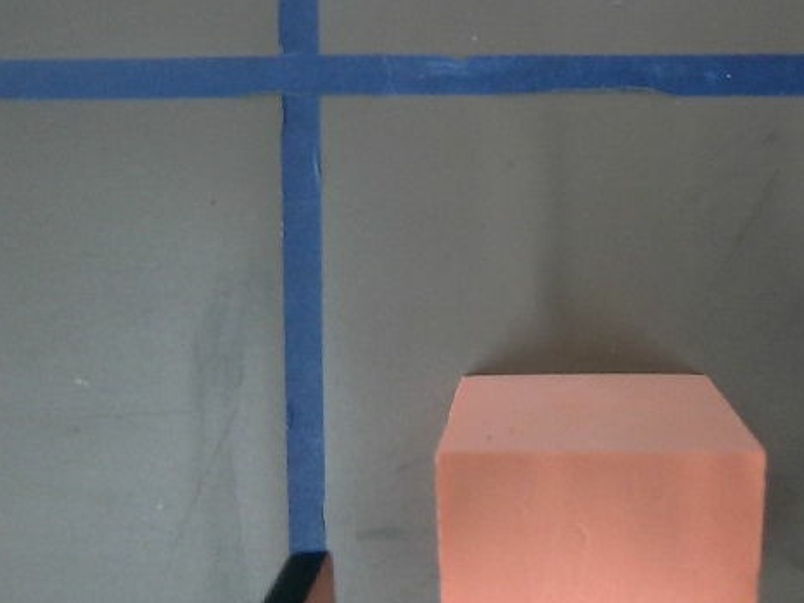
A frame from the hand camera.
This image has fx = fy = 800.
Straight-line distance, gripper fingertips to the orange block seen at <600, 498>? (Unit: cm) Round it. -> Roughly 2 cm.
